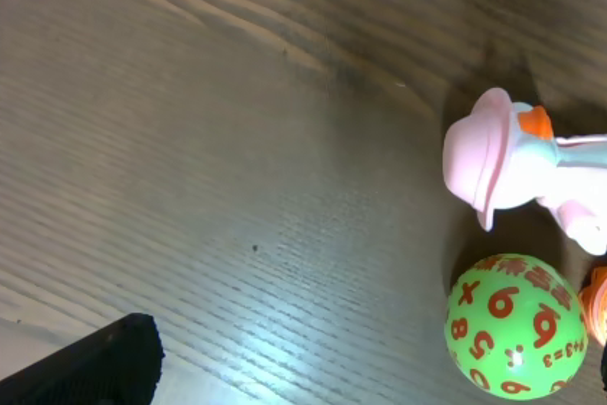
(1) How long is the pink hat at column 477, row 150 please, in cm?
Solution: 5.6
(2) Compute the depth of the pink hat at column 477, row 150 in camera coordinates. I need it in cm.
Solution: 21.7
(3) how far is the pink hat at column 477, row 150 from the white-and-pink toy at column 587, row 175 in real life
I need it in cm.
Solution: 5.2
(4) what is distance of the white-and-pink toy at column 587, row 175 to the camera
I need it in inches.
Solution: 8.5
